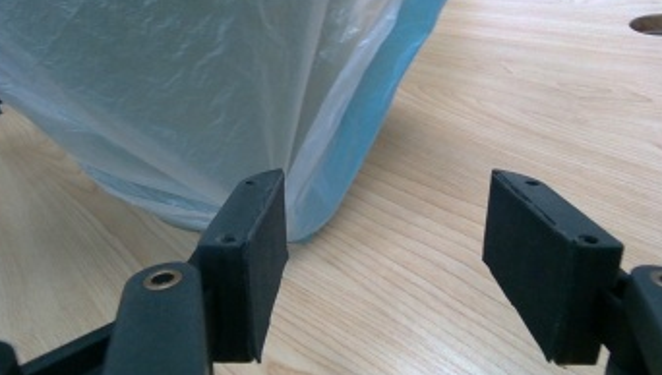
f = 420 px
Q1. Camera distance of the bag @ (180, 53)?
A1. Roughly 0.152 metres.

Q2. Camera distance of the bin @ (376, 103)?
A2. Roughly 0.210 metres.

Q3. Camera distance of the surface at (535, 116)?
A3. Roughly 0.279 metres.

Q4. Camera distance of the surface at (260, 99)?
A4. Roughly 0.167 metres.

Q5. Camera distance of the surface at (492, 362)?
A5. Roughly 0.164 metres.

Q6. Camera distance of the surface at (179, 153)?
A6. Roughly 0.174 metres.

